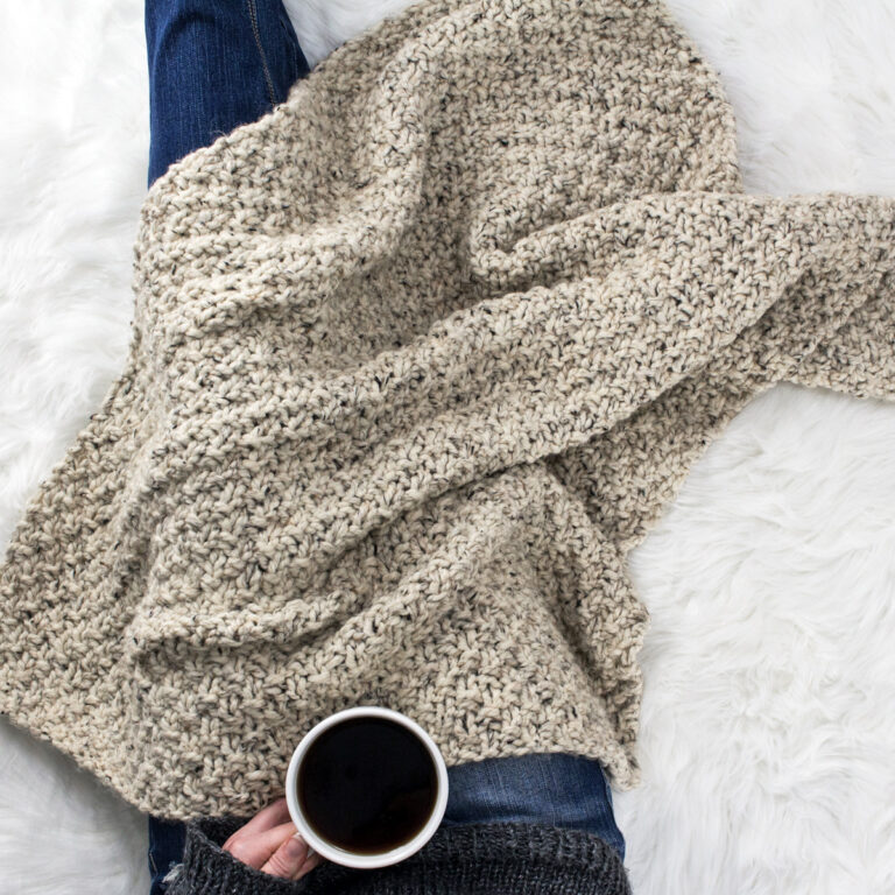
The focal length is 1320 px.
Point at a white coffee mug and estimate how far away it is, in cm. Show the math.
Position in the image: (335, 848)
Edges: (350, 866), (382, 709)
Size in pixels = sqrt((382 - 350)**2 + (866 - 709)**2) = 160 px
Physical size ~ 9.0 cm
Depth = focal length * physical size / size in pixels = 1320 * 9.0 / 160 = 74.2 cm
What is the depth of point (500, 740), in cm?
82.0
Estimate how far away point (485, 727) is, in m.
0.82
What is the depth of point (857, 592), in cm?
91.3
